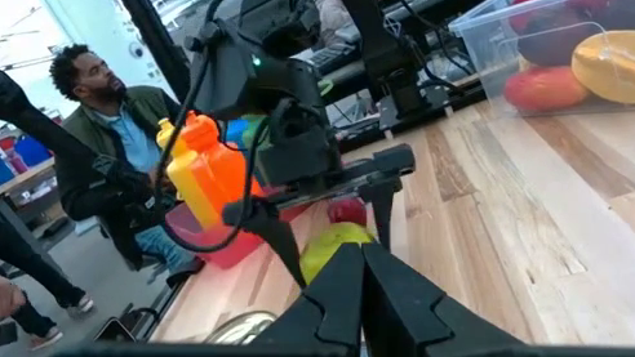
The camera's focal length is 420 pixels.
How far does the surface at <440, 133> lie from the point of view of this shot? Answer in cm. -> Approximately 65.7cm.
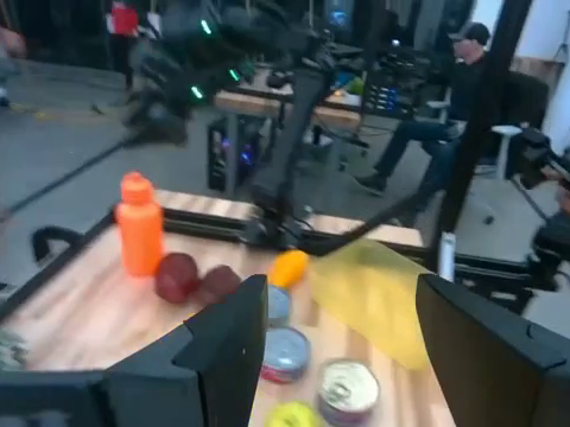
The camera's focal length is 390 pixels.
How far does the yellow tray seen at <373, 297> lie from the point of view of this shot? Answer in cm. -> Approximately 75.2cm.
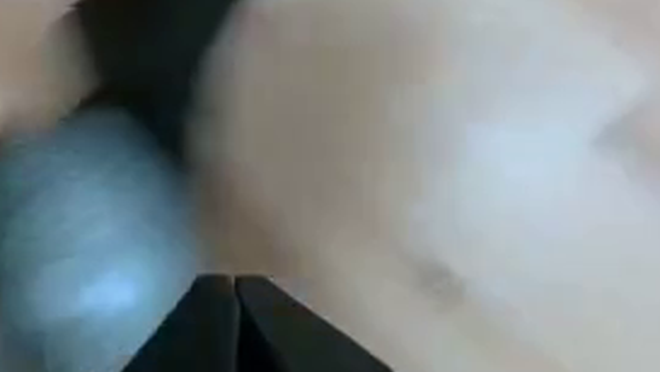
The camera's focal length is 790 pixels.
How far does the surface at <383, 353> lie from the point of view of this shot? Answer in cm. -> Approximately 19.9cm.
